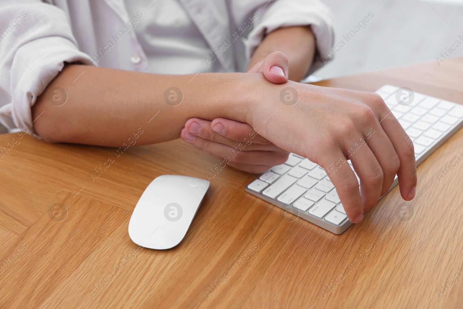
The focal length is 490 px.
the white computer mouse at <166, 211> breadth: 5.8 cm
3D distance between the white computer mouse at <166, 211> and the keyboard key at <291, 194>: 13.5 cm
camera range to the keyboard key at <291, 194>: 52.8 cm
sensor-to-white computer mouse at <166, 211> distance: 49.9 cm
